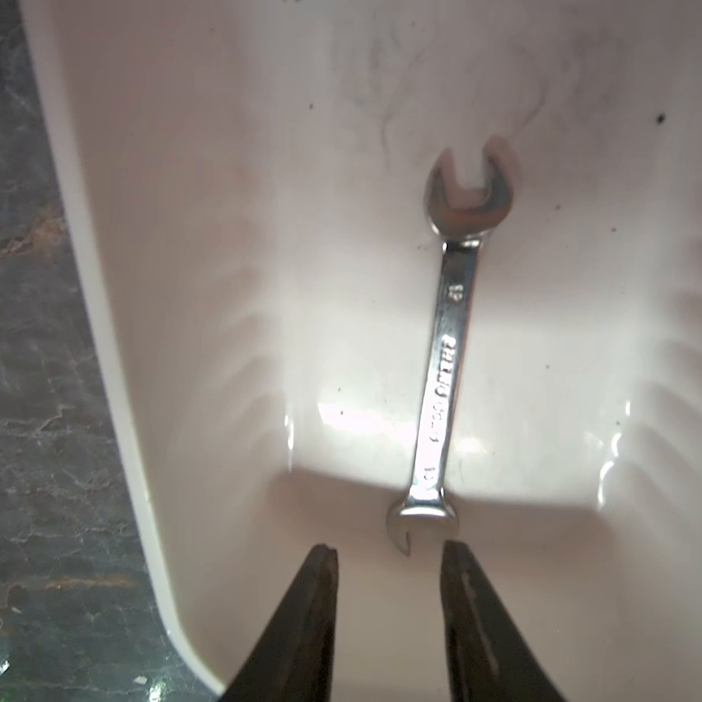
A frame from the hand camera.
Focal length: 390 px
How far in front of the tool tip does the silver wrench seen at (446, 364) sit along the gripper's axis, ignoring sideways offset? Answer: 6.7 centimetres
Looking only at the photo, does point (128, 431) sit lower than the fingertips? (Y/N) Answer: N
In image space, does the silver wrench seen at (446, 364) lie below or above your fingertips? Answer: above
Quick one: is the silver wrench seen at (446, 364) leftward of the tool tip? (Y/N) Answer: N
